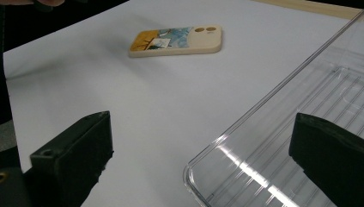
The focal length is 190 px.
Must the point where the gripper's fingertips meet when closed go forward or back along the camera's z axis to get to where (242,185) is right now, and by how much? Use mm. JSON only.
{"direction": "forward", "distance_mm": 57}

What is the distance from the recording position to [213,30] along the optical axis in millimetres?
335

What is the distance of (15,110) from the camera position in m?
0.30

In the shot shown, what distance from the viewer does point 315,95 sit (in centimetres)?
21.8

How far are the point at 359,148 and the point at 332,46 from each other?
27.6 centimetres

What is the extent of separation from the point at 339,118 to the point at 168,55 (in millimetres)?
250

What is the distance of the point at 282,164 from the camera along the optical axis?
174 mm

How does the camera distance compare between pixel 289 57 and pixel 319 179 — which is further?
pixel 289 57

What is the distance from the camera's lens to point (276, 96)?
0.744ft

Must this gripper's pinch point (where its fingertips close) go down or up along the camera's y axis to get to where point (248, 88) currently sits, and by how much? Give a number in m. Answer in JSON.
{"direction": "up", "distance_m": 0.026}

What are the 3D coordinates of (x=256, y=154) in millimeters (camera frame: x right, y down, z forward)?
(74, 51, 185)

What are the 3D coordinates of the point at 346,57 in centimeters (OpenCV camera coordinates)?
(21.9, -6.1, 24.7)

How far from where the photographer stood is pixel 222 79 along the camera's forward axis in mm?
264

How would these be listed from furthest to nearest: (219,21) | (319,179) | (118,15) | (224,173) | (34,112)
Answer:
(118,15)
(219,21)
(34,112)
(224,173)
(319,179)

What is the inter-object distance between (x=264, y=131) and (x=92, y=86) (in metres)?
0.27

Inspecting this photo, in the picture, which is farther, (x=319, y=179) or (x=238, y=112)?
(x=238, y=112)

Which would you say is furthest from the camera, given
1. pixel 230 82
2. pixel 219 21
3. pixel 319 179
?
pixel 219 21

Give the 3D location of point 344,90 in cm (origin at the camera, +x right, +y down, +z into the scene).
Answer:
(18.7, -1.4, 21.4)

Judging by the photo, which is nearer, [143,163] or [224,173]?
[224,173]

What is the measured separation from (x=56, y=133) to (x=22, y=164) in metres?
0.05

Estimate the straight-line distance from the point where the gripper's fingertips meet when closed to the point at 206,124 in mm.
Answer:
110

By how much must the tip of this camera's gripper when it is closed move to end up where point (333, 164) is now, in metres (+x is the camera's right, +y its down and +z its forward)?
(0.046, 0.016, -0.046)

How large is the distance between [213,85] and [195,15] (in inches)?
8.80

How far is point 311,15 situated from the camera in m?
0.33

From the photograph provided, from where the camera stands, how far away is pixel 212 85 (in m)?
0.26

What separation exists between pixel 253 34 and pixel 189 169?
0.26 m

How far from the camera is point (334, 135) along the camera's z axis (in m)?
0.07
